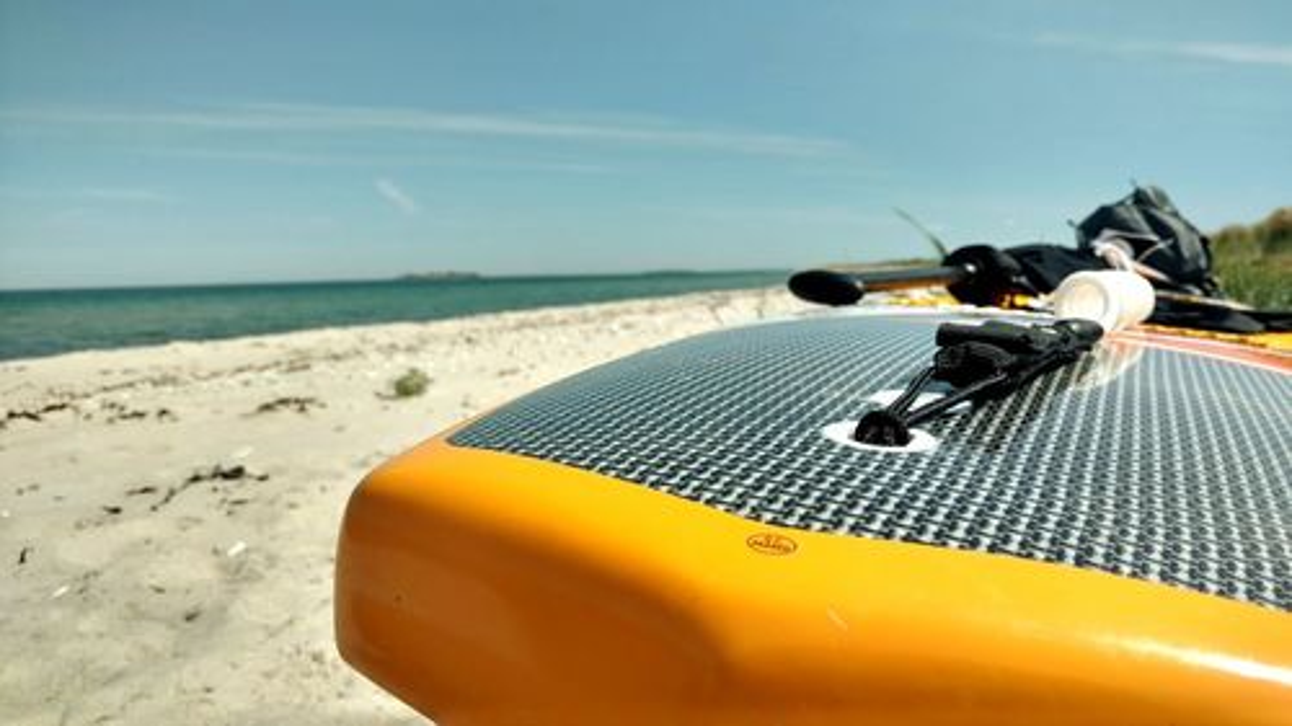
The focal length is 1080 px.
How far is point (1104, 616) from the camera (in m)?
1.032
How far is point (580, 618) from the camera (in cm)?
111.2
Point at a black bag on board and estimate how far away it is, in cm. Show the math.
Location: (1156, 238)
Edge pixels: (1099, 207), (1218, 285)
Size in the image = √((1218 − 1099)² + (285 − 207)²) = 142 px
Physical size ≈ 38.0 cm
Depth = focal length × physical size ÷ size in the image = 1080 × 38.0 ÷ 142 = 289.0 cm
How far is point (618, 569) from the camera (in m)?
1.103
